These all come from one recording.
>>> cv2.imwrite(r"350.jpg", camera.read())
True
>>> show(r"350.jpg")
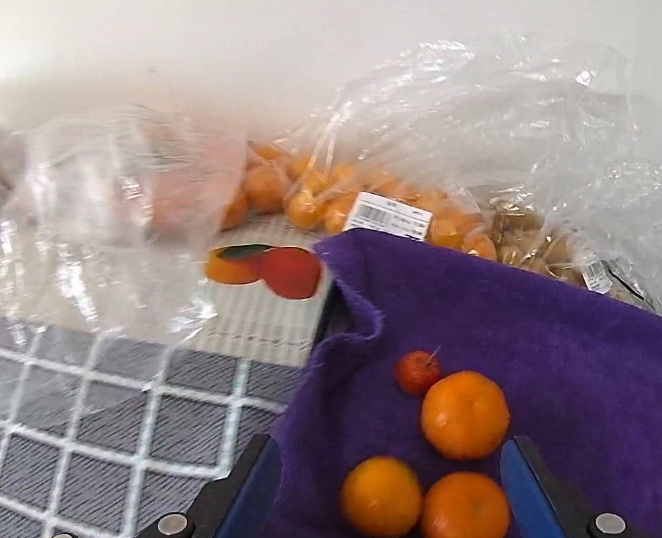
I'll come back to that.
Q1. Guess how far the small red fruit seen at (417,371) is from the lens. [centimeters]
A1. The depth is 20.4 cm.

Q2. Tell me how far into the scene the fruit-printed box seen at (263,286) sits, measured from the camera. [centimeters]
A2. The fruit-printed box seen at (263,286) sits about 26.8 cm away.

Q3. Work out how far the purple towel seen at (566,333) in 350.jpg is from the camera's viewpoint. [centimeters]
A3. Its depth is about 25.6 cm.

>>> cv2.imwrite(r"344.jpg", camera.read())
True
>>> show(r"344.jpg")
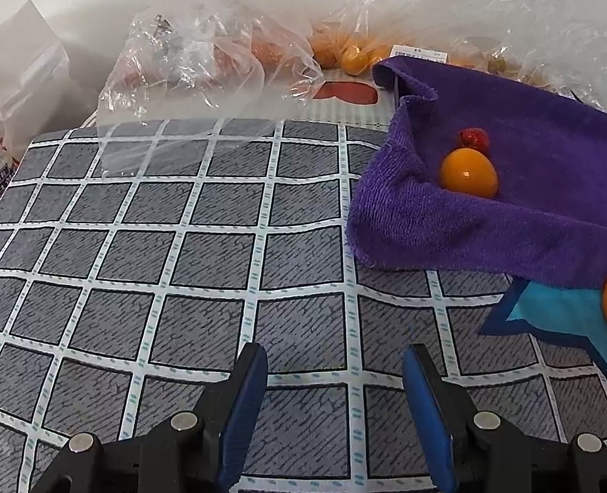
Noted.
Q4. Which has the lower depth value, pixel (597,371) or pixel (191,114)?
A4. Pixel (597,371) is nearer the lens.

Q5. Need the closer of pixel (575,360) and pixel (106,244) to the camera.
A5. Pixel (575,360), I think.

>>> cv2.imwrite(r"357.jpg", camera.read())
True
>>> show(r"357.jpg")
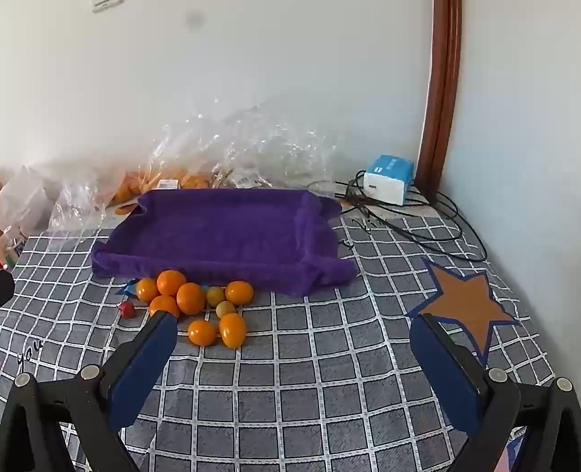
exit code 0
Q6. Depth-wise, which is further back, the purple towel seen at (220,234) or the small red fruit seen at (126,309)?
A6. The purple towel, by depth.

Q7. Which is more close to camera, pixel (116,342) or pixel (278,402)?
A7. Closer: pixel (278,402)

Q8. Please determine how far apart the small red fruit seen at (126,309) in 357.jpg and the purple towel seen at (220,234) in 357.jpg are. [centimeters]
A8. 20.1 cm or so.

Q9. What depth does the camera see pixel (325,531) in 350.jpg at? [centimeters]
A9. Estimated at 13.5 cm.

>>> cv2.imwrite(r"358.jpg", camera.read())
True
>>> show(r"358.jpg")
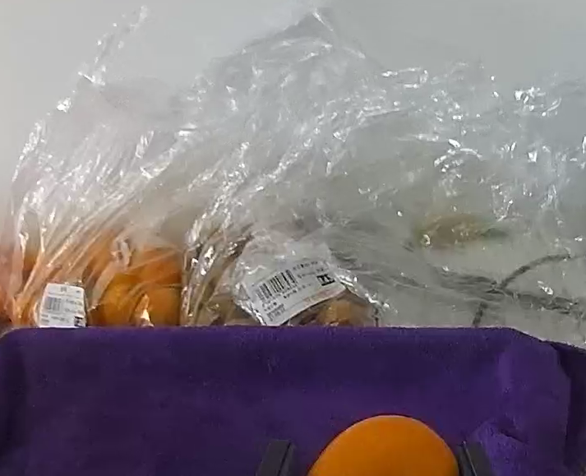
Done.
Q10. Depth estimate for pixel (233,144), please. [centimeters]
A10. Its depth is about 34.3 cm.

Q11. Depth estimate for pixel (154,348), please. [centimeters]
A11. Its depth is about 27.5 cm.

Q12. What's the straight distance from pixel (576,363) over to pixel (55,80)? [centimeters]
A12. Approximately 41.9 cm.

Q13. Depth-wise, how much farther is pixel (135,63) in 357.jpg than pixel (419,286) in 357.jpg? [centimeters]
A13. It's 12.2 cm farther away.

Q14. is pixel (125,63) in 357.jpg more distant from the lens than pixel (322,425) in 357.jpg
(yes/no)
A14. yes

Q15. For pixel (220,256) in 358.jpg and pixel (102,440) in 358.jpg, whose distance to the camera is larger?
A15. pixel (220,256) in 358.jpg

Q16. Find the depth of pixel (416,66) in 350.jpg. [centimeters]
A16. About 28.1 cm from the camera.

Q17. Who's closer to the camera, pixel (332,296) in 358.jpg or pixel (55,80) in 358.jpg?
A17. Pixel (332,296) in 358.jpg.

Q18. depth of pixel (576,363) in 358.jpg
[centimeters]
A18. Roughly 21.0 cm.

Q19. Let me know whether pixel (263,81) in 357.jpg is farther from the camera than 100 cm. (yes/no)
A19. no

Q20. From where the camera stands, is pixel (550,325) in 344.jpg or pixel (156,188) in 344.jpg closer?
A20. Pixel (550,325) in 344.jpg, I think.

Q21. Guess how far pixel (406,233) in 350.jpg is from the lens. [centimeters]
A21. I'd say 28.8 cm.

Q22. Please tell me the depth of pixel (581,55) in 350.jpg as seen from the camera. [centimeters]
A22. Its depth is about 21.4 cm.

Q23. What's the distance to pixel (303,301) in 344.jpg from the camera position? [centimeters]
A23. Roughly 14.9 cm.

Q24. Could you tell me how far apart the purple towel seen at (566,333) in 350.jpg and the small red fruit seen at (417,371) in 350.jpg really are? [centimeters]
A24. Best guess: 13.3 cm.

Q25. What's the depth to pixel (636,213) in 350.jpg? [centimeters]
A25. Estimated at 30.3 cm.

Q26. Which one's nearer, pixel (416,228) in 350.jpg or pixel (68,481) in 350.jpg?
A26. Pixel (68,481) in 350.jpg is closer to the camera.

